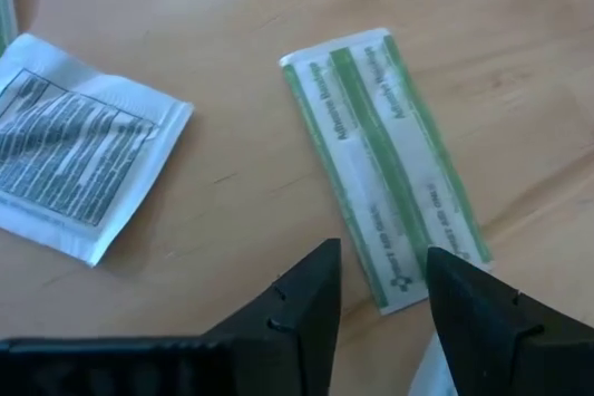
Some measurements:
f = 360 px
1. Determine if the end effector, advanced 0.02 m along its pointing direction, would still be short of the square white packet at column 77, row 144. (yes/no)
No.
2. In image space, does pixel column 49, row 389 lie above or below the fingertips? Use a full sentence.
In the photo, pixel column 49, row 389 is below the fingertips.
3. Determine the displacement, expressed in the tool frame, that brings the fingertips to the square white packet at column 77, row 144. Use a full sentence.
The hand-frame displacement from the fingertips to the square white packet at column 77, row 144 is 9 cm to the left, 3 cm up and 1 cm forward.
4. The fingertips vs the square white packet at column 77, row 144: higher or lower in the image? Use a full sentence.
The fingertips are lower in the image.
